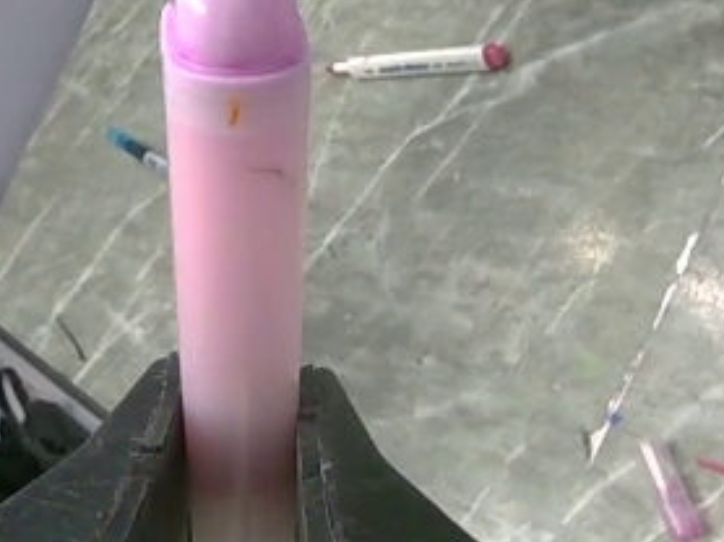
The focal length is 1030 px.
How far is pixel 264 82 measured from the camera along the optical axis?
0.316 ft

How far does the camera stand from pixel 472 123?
51.5 cm

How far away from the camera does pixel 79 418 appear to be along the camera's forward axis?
0.63 m

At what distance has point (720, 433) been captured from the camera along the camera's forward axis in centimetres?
40.3

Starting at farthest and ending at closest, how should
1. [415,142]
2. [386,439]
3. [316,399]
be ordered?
1. [415,142]
2. [386,439]
3. [316,399]

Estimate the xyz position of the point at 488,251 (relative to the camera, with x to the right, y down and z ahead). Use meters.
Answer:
(0.058, -0.009, 0.489)

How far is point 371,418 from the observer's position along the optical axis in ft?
1.64

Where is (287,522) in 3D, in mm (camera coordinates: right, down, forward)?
(-10, 33, 135)

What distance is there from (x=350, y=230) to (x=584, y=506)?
192 mm

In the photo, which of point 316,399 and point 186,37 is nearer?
point 186,37

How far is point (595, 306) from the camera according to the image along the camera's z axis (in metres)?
0.45

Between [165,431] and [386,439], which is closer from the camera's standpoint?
[165,431]

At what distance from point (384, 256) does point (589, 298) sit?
115 millimetres

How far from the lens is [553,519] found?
43.2cm

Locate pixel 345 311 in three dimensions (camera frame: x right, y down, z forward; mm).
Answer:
(-10, 21, 528)

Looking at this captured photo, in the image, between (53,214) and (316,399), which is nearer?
(316,399)

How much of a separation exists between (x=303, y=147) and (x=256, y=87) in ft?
0.03

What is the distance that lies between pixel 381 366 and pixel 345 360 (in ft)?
0.07

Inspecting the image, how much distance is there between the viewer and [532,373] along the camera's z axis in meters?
0.46

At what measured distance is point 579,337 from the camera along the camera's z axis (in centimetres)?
44.9

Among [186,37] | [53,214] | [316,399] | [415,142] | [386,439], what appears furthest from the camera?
[53,214]

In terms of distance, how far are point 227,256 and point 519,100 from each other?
16.29 inches
